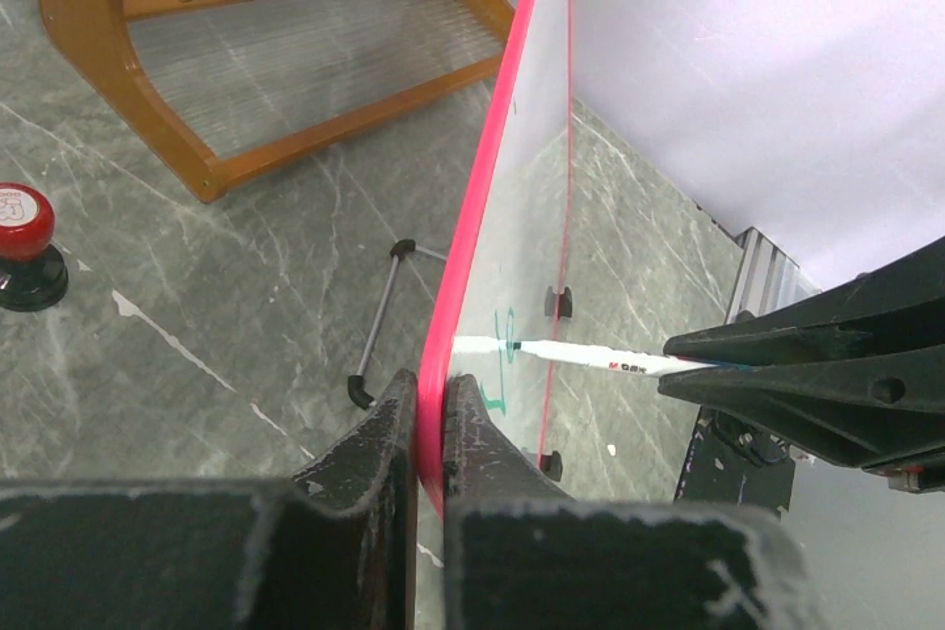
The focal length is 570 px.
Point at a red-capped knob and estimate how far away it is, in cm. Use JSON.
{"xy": [11, 215], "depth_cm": 28.1}
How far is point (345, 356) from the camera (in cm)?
41.5
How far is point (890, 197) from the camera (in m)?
0.705
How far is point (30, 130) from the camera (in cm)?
38.4
